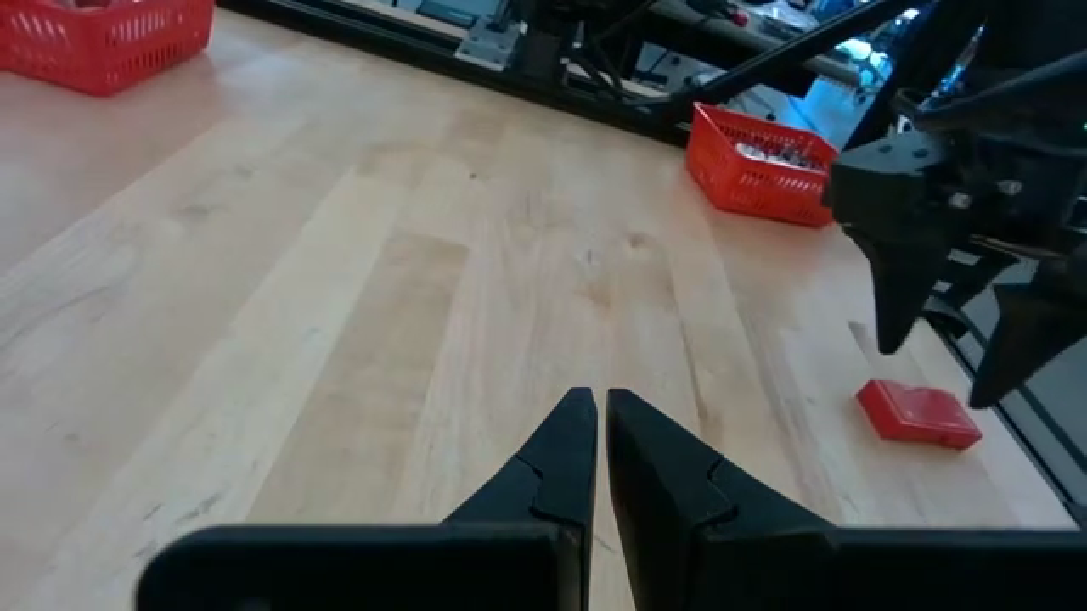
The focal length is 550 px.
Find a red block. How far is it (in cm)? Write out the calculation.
Location: (914, 414)
Edge pixels: (862, 406), (973, 422)
Size in the image = sqrt((973 - 862)^2 + (422 - 406)^2) = 112 px
Physical size ≈ 6.5 cm
Distance from the camera = focal length * physical size / size in the image = 550 * 6.5 / 112 = 31.9 cm
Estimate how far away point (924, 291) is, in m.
0.317
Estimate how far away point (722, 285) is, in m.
0.395
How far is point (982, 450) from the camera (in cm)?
33.6
